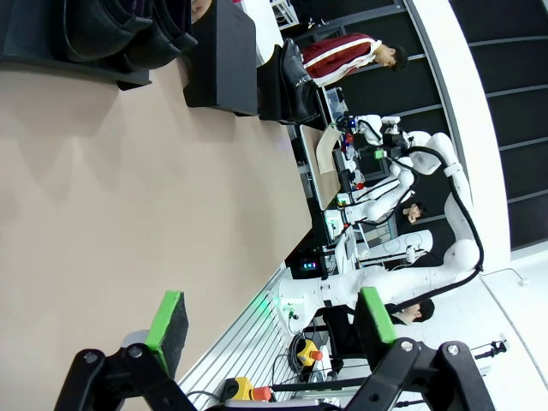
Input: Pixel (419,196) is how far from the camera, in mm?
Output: 4680 millimetres.
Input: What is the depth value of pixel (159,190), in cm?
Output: 43.3 centimetres.
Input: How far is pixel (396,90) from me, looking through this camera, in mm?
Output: 4441 millimetres.
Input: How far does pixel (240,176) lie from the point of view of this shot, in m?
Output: 0.704 metres.
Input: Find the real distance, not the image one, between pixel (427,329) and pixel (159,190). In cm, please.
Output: 405.7 centimetres.
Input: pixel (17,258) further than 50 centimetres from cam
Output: No.
